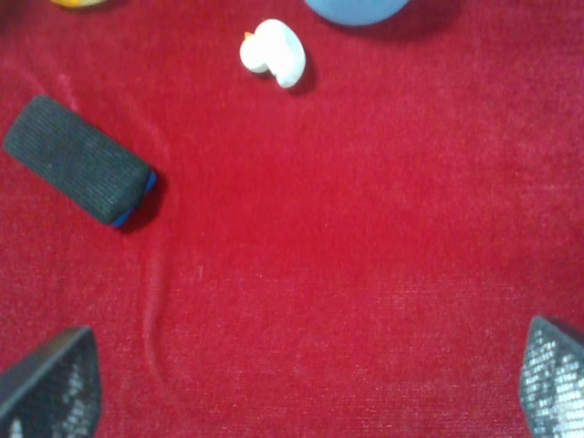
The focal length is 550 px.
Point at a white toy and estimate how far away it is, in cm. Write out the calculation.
Location: (272, 49)
Edges: (246, 35), (305, 66)
Size in the image = sqrt((305 - 246)**2 + (66 - 35)**2) = 67 px
Physical size ~ 5.4 cm
Distance = focal length * physical size / size in the image = 550 * 5.4 / 67 = 44.3 cm
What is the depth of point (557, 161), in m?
0.428
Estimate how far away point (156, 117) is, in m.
0.456
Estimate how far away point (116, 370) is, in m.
0.406
